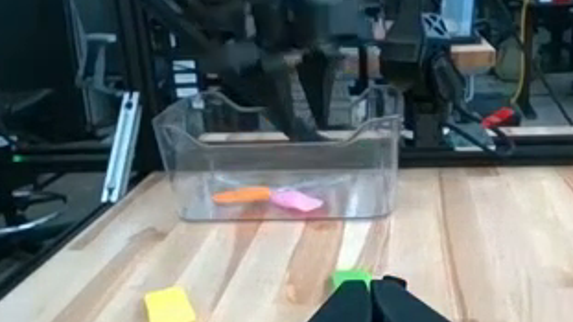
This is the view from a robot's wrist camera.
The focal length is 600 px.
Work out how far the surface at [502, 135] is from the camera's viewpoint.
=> 77.3 cm
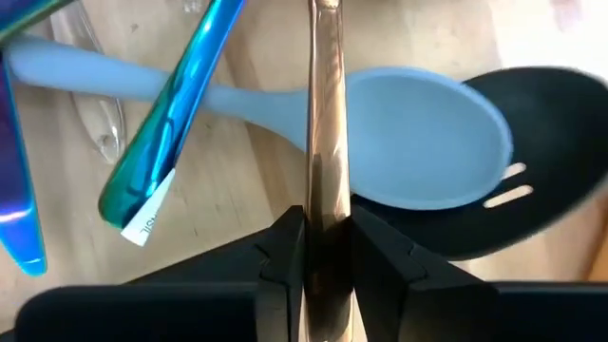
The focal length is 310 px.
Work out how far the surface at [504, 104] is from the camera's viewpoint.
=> 13.4 cm
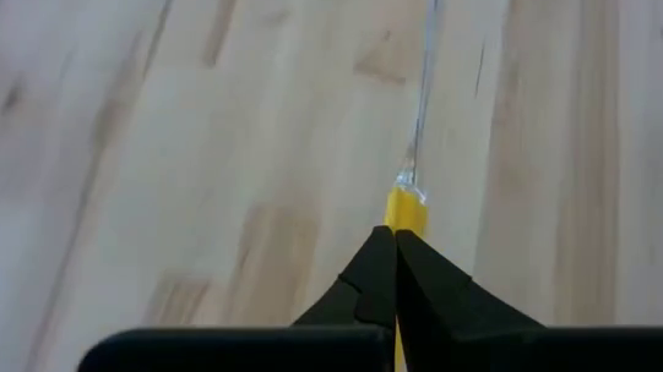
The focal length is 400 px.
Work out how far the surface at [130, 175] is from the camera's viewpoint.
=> 24.5 cm
